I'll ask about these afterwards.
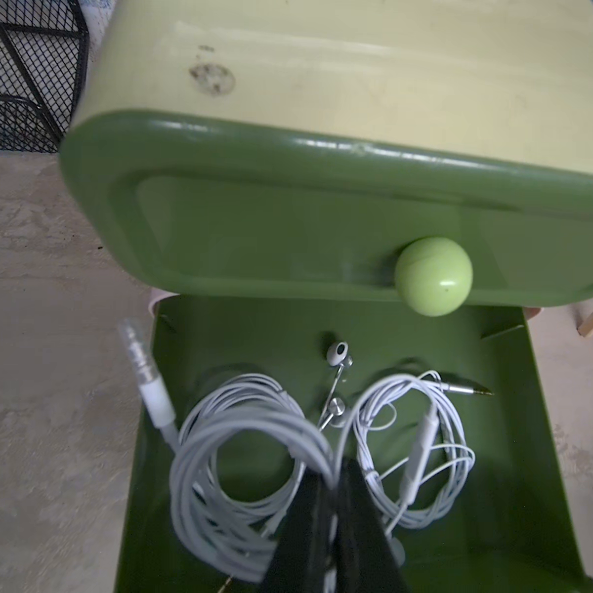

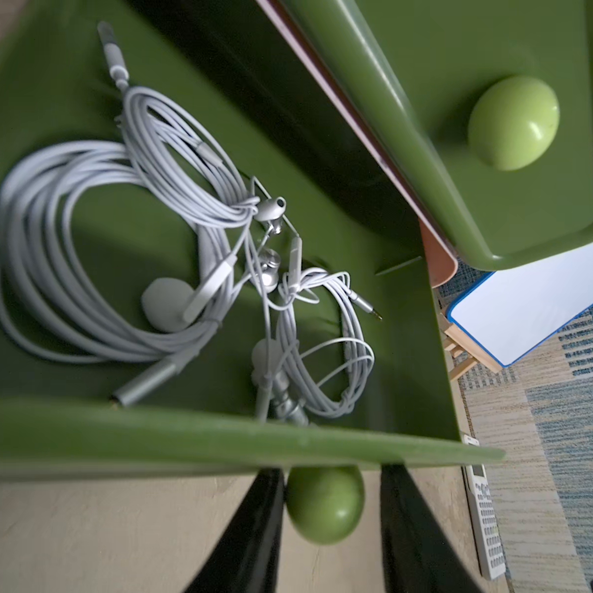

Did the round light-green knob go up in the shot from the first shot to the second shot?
yes
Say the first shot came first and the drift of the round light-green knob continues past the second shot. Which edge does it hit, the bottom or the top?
the top
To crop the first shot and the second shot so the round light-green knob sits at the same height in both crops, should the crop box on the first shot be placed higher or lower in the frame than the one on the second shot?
lower
